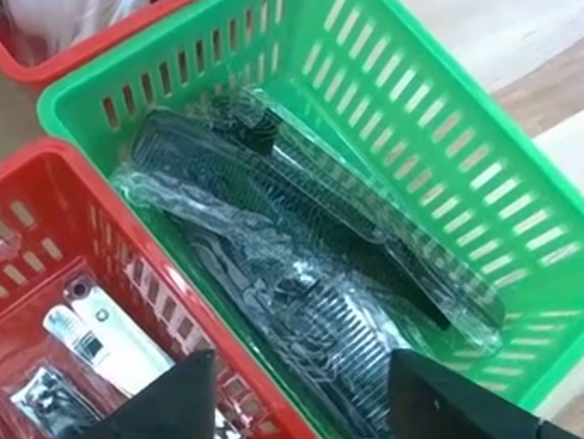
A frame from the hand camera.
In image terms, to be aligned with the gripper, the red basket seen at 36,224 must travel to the right.
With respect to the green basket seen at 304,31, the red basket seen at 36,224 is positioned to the left in the frame.
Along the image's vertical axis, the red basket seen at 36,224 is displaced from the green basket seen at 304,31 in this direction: down.
